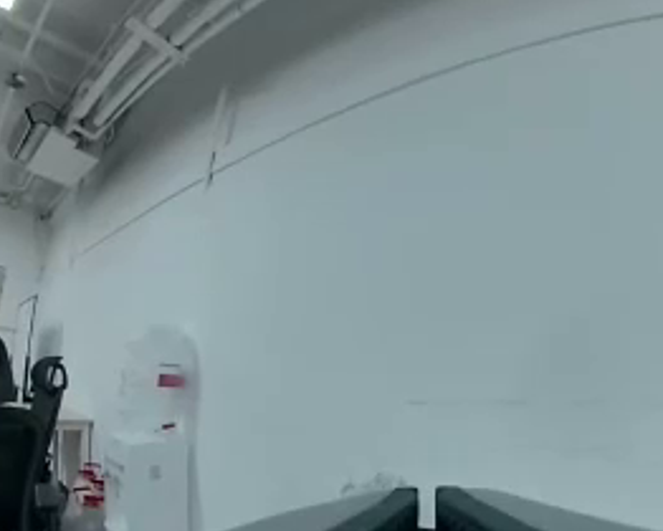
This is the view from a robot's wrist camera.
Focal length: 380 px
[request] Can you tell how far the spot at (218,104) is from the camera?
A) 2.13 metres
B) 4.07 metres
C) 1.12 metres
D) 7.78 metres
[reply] A
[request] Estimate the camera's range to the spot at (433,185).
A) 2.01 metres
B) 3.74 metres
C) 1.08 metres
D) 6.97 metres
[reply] C
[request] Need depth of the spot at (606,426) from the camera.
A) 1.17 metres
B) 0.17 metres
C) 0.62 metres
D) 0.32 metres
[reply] C
